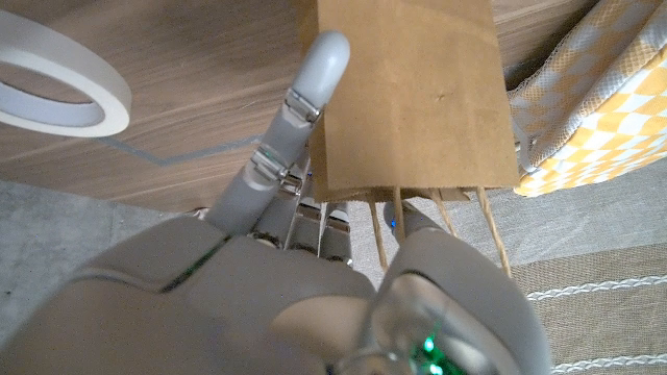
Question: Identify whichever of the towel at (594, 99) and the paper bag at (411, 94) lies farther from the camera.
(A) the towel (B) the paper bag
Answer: (A) the towel

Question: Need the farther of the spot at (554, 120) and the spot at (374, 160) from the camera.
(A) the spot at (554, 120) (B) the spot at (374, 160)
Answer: (A) the spot at (554, 120)

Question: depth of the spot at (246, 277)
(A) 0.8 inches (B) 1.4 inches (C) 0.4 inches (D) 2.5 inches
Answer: (D) 2.5 inches

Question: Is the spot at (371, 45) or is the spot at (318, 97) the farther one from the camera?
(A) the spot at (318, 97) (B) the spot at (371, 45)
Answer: (B) the spot at (371, 45)

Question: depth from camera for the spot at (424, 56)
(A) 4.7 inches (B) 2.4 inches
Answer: (A) 4.7 inches

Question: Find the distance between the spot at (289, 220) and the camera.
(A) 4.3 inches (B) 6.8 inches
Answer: (A) 4.3 inches

